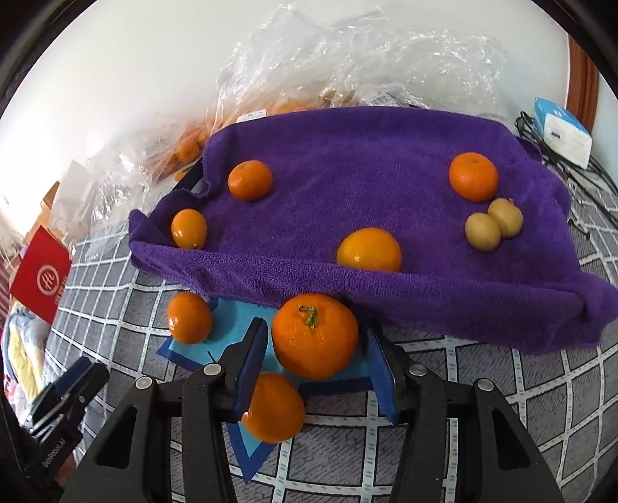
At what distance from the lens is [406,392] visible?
0.219 feet

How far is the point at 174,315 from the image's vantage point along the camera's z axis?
0.410ft

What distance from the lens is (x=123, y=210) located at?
254 mm

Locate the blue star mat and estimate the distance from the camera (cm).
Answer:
(235, 329), 14.0 cm

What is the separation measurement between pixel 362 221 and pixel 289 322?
9.2 cm

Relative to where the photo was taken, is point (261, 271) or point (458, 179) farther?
point (458, 179)

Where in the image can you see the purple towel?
(367,154)

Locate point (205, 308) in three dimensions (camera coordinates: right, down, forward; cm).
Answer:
(-6.7, 2.8, 13.5)

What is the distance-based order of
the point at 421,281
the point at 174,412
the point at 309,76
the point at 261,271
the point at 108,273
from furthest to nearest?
1. the point at 309,76
2. the point at 108,273
3. the point at 261,271
4. the point at 421,281
5. the point at 174,412

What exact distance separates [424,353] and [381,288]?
0.047 metres

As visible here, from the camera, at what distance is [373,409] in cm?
9.9

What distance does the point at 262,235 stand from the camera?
175 millimetres

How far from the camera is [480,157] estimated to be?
0.434 ft

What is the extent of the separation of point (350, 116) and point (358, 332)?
0.218 m

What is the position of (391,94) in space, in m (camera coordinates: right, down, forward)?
(0.091, -0.197, 0.216)

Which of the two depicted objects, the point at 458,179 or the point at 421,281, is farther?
the point at 458,179

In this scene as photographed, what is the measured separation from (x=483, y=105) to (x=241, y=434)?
1.419ft

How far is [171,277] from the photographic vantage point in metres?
0.168

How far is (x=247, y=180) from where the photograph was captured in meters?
0.184
